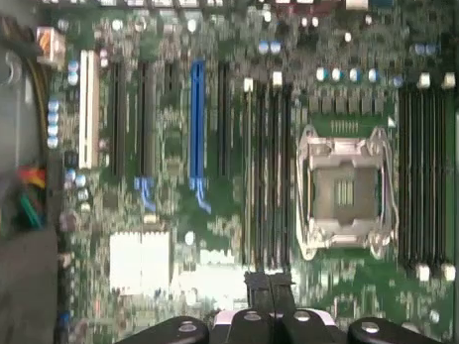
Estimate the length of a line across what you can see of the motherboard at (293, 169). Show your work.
Actual size ≈ 30.4 cm
Edges: (64, 181), (453, 162)
Apparent size = √((453 − 64)² + (181 − 162)²) = 389 px
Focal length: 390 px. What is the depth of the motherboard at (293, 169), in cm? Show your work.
Distance = focal length × actual size / apparent size = 390 × 30.4 / 389 = 30.5 cm
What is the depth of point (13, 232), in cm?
24.3
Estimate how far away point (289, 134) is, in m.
0.306
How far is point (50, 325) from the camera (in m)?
0.266
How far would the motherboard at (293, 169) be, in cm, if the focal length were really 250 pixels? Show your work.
Distance = focal length × actual size / apparent size = 250 × 30.4 / 389 = 19.5 cm
